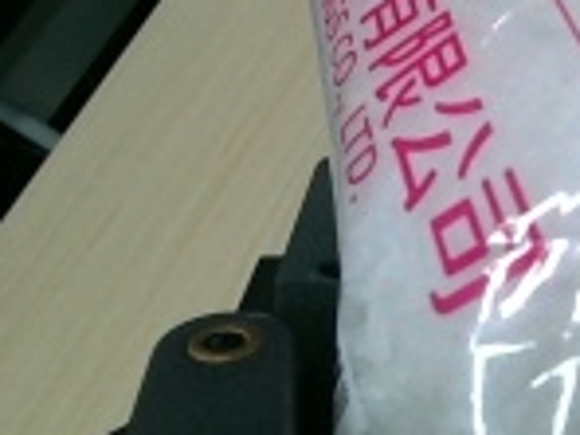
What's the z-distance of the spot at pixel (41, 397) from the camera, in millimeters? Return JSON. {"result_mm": 368}
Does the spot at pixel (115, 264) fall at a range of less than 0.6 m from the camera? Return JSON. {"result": true}
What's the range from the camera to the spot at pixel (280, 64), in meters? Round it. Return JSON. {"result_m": 0.37}
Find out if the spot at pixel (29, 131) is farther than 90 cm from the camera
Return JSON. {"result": true}
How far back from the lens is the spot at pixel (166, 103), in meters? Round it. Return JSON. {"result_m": 0.43}
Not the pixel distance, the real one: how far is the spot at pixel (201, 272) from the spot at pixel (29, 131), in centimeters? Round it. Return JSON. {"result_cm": 142}
